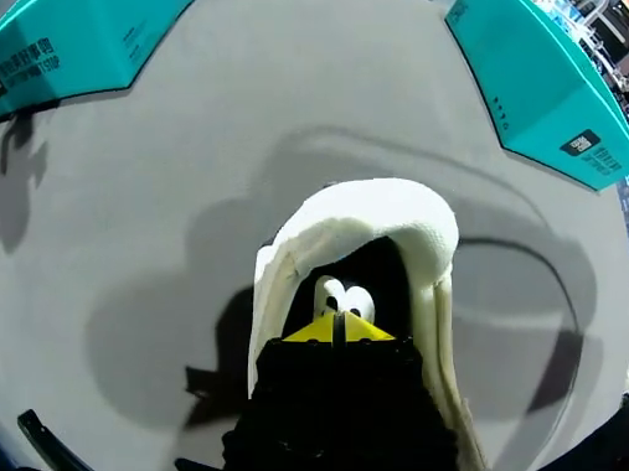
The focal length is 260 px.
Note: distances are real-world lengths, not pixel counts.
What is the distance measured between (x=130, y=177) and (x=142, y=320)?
0.350 ft

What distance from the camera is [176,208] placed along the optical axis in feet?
0.553

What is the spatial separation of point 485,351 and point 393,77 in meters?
0.286

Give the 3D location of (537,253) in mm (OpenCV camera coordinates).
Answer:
(245, 25, 214)

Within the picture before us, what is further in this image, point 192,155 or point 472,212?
point 472,212

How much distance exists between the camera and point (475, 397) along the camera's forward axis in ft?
0.549

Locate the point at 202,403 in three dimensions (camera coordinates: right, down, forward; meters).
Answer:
(-0.078, 0.115, 0.141)

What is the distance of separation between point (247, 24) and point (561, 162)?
0.452 metres

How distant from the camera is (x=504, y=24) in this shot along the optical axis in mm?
182

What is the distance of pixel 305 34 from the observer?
0.755 feet

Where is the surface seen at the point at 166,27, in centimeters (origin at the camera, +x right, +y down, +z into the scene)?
(-18.1, -23.4, 19.7)

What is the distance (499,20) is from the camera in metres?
0.187

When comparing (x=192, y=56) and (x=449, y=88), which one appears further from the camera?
(x=449, y=88)

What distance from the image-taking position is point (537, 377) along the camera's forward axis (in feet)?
0.588

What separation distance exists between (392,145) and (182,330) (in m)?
0.216

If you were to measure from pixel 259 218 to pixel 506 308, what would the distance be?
0.231 m

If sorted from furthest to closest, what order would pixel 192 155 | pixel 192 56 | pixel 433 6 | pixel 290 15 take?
1. pixel 433 6
2. pixel 290 15
3. pixel 192 56
4. pixel 192 155

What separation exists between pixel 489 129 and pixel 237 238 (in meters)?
0.295

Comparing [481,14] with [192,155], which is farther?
[481,14]

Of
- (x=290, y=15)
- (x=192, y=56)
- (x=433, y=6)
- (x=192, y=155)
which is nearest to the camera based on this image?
(x=192, y=155)

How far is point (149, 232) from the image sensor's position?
6.35 inches

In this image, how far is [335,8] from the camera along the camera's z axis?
0.255 metres

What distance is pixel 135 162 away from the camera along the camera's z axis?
170 mm
